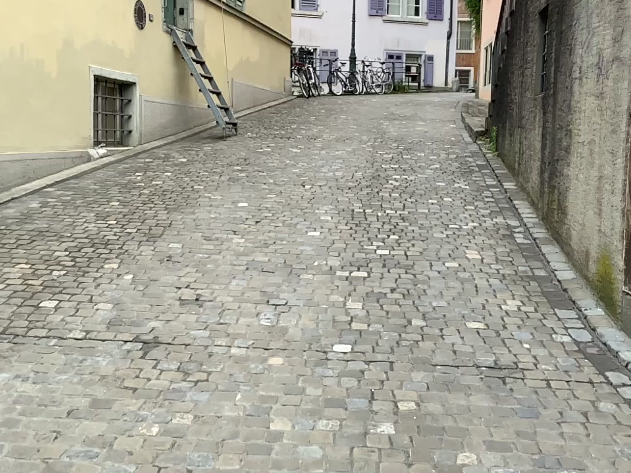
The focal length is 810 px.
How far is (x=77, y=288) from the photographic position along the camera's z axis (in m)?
4.74

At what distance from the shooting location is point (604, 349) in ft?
13.9

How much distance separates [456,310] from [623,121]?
54.8 inches

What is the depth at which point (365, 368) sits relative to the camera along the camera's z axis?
3.82 meters

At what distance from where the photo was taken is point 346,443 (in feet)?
10.2

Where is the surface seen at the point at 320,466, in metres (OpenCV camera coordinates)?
(0.02, 0.82, 2.94)

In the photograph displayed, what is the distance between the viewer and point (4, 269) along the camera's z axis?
4.99m

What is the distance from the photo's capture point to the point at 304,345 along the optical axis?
13.3 feet

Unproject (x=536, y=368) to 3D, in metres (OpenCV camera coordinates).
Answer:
(1.07, 0.63, 3.92)

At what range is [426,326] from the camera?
14.4 feet

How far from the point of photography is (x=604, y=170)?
4.63 m

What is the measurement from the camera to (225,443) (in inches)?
121

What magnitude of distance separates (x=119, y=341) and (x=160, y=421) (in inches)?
34.9

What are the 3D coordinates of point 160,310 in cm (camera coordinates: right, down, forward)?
(-84, 40, 445)
